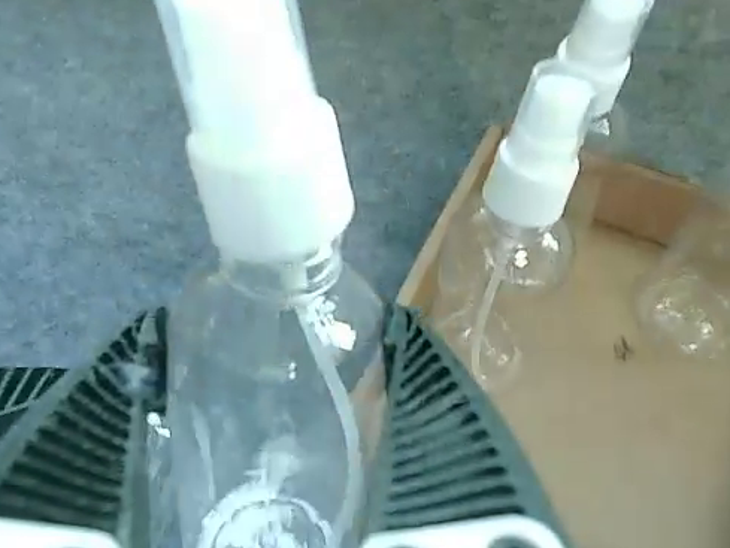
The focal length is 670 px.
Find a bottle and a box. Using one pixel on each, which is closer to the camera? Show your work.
Bottle: at (506, 251), depth ~ 20.3 cm
Box: at (639, 436), depth ~ 25.1 cm
Compare the depths: 20.3 < 25.1
Closer: bottle
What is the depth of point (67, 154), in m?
0.364
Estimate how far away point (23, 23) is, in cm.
43.1
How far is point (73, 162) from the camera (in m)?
0.361
